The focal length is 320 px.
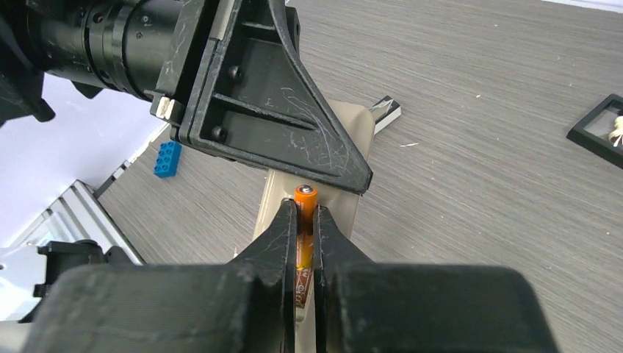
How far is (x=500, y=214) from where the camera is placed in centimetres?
37.3

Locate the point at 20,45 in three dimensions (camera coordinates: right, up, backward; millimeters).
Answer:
(-161, 72, -173)

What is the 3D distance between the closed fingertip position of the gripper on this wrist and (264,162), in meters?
0.031

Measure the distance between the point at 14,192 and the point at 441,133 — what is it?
0.733 metres

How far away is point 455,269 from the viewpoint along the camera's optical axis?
0.035m

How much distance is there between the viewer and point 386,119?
1.516 feet

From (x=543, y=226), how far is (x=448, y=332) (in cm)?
40.8

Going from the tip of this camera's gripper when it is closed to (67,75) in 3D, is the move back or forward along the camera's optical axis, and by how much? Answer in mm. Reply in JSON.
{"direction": "forward", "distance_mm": 36}

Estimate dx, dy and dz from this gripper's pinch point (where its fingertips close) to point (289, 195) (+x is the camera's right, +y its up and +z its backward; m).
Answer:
(-0.009, 0.008, -0.008)

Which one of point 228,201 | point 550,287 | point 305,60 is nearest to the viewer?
point 550,287

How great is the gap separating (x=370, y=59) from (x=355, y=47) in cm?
4.5

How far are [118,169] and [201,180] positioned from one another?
229mm

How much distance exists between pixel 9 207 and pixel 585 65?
0.952m

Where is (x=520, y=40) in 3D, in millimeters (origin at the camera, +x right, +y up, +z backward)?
(314, 208, -477)

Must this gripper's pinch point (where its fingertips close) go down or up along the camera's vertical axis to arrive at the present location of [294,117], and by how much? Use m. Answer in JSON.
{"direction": "up", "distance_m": 0.045}

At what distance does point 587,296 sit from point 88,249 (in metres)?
0.556

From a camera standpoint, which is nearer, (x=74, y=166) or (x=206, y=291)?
(x=206, y=291)

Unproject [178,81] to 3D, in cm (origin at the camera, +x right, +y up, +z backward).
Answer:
(-6.0, 4.2, -14.1)

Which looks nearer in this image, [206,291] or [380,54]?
[206,291]

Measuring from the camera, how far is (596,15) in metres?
0.456

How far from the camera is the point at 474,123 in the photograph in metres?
0.435

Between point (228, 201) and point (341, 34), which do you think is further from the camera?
point (341, 34)

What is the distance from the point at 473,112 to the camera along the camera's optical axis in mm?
444

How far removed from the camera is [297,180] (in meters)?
0.157

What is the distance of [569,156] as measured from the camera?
379 millimetres

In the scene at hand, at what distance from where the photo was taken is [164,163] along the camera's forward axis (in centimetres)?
55.6

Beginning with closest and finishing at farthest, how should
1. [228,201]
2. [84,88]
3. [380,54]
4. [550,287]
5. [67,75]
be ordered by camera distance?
[67,75]
[84,88]
[550,287]
[228,201]
[380,54]
